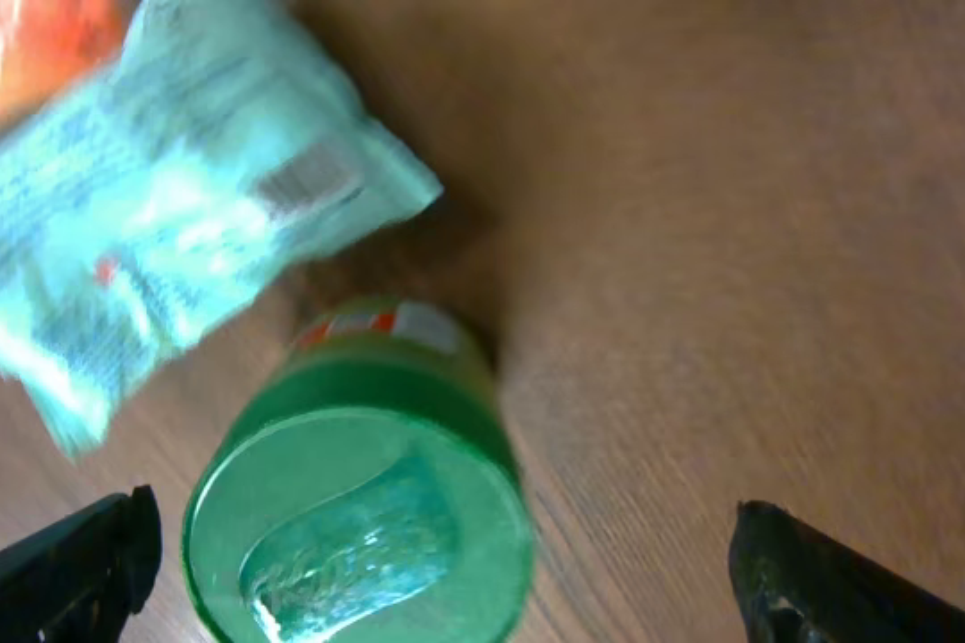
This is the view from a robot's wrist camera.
**Can you tell me if the green-lidded jar at <356, 509> is right or left of the teal packet at <133, 213> in this shot?**
right

**From what you can see on screen, is the teal packet at <133, 213> up or down from the green-lidded jar at <356, 509>?**
up

**Would a 4 cm forward shift leave the gripper's fingertips short of the teal packet at <133, 213>? True or false?**
True.

